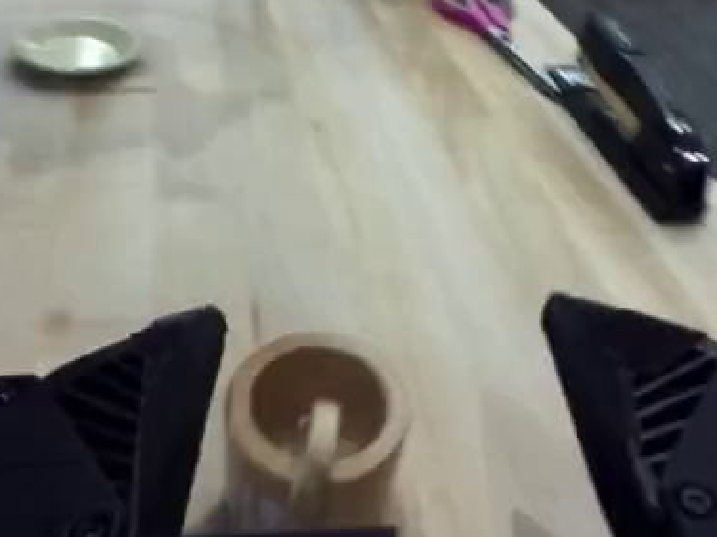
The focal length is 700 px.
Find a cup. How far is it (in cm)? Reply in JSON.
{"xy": [343, 417], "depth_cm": 24.8}
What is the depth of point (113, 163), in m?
0.393
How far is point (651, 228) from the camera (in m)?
0.418
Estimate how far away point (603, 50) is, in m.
0.483
